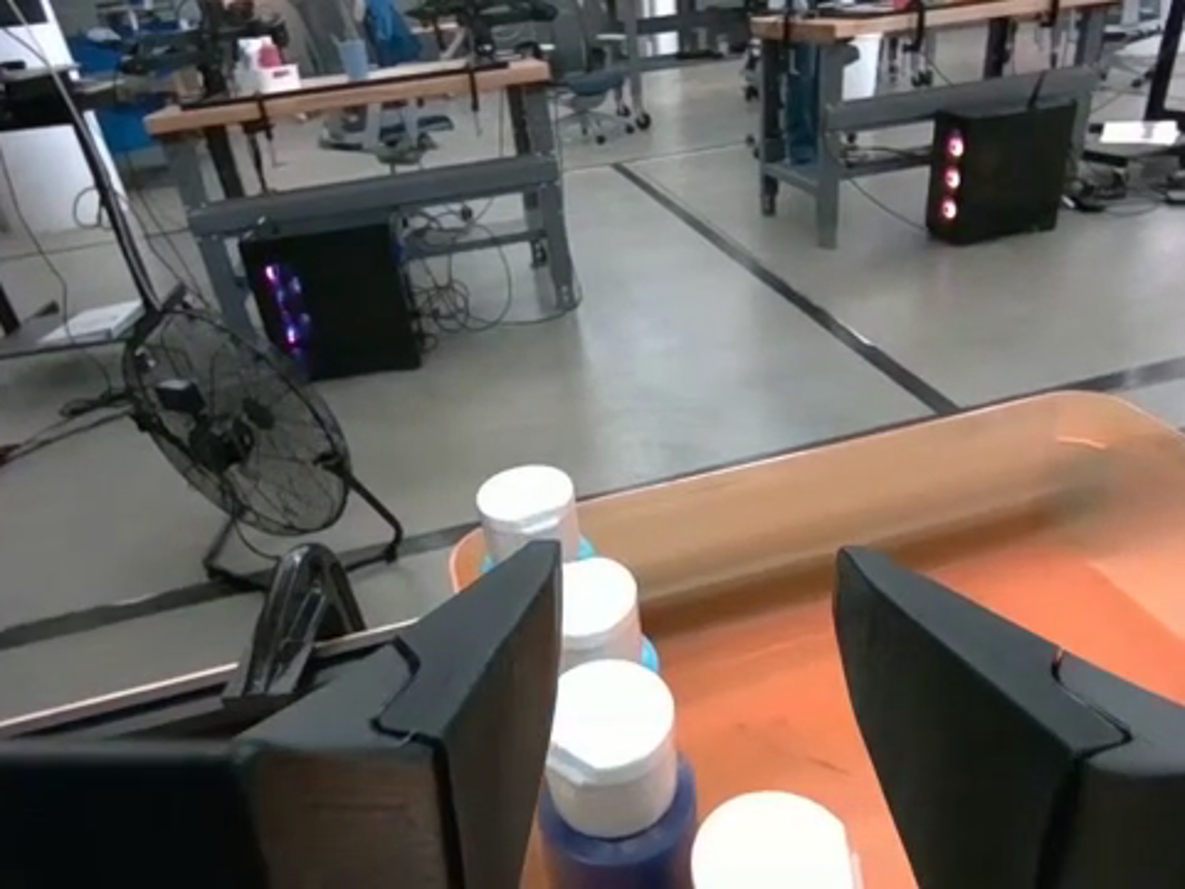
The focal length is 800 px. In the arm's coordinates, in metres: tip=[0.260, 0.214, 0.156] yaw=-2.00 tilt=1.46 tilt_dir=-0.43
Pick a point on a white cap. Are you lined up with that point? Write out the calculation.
White cap: at (771, 848)
Going straight down, the gripper lands at: (686, 833)
Error right in the image ≈ 0.014 m
Error up in the image ≈ -0.004 m
Image right, in the arm's axes = (cos(yaw), sin(yaw)) = (cos(-2.00), sin(-2.00)) = (-0.416, -0.909)
Image up, in the arm's axes = (-sin(yaw), cos(yaw)) = (0.909, -0.416)
Move = error right * image right + error up * image up = 0.014 * (-0.416, -0.909) + (-0.004) * (0.909, -0.416) = (-0.009, -0.011) m
Target = tip + move = (0.260, 0.214) + (-0.009, -0.011) = (0.251, 0.203) m
Distance to move = sqrt((-0.009)^2 + (-0.011)^2) = 0.014 m
Lined up (within 0.02 m)? 0.014 < 0.02, so yes
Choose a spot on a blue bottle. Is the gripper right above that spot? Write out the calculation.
Blue bottle: at (613, 788)
Going straight down, the gripper lands at: (686, 833)
Error right in the image ≈ -0.012 m
Error up in the image ≈ 0.014 m
Image right, in the arm's axes = (cos(yaw), sin(yaw)) = (cos(-2.00), sin(-2.00)) = (-0.416, -0.909)
Image up, in the arm's axes = (-sin(yaw), cos(yaw)) = (0.909, -0.416)
Move = error right * image right + error up * image up = -0.012 * (-0.416, -0.909) + 0.014 * (0.909, -0.416) = (0.018, 0.005) m
Target = tip + move = (0.260, 0.214) + (0.018, 0.005) = (0.278, 0.219) m
Distance to move = sqrt(0.018^2 + 0.005^2) = 0.019 m
Lined up (within 0.02 m)? 0.019 < 0.02, so yes
